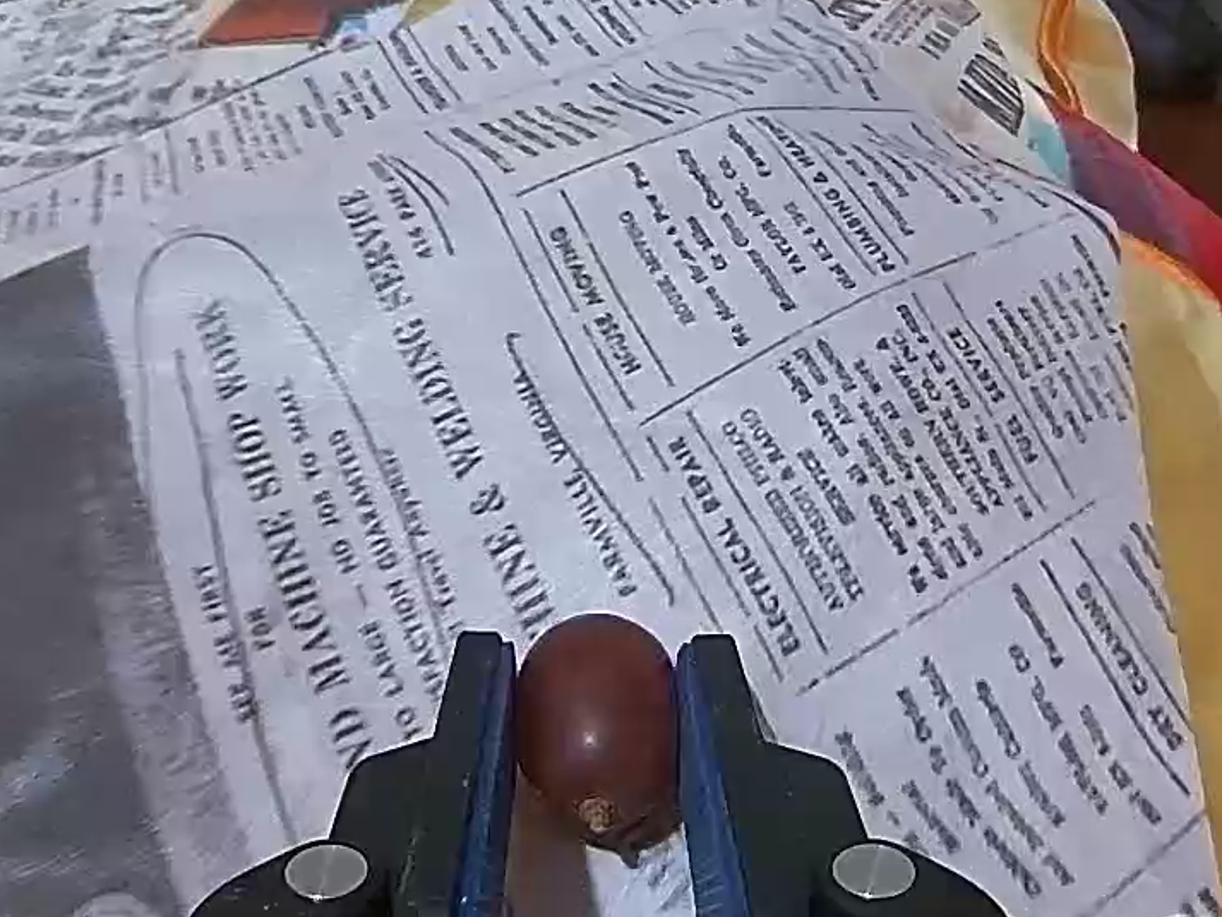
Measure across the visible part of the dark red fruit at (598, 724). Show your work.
Real span ≈ 2.7 cm
Edge pixels: (598, 614), (598, 849)
Span in pixels = 849 - 614 = 235 px
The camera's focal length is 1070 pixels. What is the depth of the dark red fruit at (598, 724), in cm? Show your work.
Distance = focal length · real span / span in pixels = 1070 · 2.7 / 235 = 12.3 cm
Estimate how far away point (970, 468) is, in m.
0.15
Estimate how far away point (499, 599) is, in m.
0.14
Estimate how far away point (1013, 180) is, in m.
0.19
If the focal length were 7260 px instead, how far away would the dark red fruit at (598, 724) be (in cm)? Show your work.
Distance = focal length · real span / span in pixels = 7260 · 2.7 / 235 = 83.4 cm
